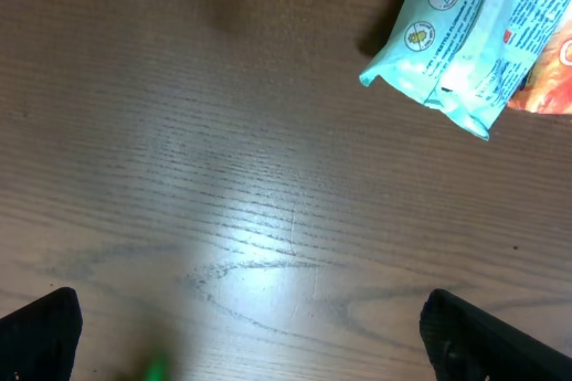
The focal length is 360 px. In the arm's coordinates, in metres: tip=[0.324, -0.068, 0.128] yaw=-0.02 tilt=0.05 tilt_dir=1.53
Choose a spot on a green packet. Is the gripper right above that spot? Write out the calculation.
Green packet: at (474, 29)
Going straight down, the gripper lands at: (246, 146)
Error right in the image ≈ 0.103 m
Error up in the image ≈ 0.070 m
Image right, in the arm's axes = (cos(yaw), sin(yaw)) = (cos(-0.02), sin(-0.02)) = (1.000, -0.020)
Image up, in the arm's axes = (-sin(yaw), cos(yaw)) = (0.020, 1.000)
Move = error right × image right + error up × image up = 0.103 × (1.000, -0.020) + 0.070 × (0.020, 1.000) = (0.104, 0.068) m
New position = tip + move = (0.324, -0.068) + (0.104, 0.068) = (0.428, 0.000) m
Length of the move = √(0.104² + 0.068²) = 0.124 m
Lined up (within 0.02 m)? 0.124 ≥ 0.02, so no
